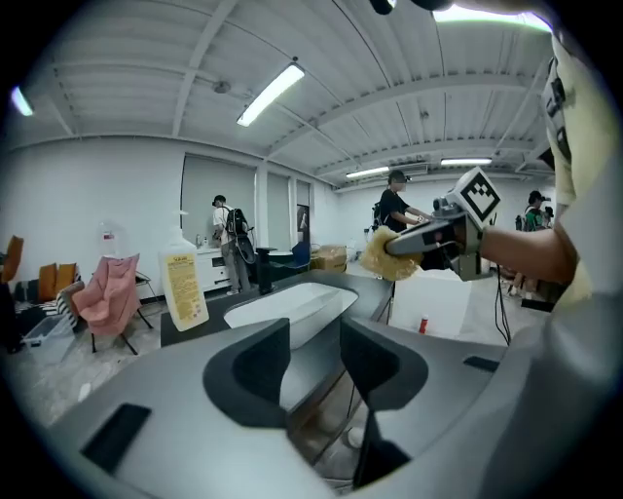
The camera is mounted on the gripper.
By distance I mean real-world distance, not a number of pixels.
* **the point at (289, 131) distance from the point at (317, 186):** 2.30 m
* **depth diff the point at (302, 196) - the point at (238, 205):** 1.41 m
* **nearer to lens (the point at (352, 220) / the point at (191, 295)):** The point at (191, 295)
* **estimated depth of the point at (289, 131):** 2.37 m
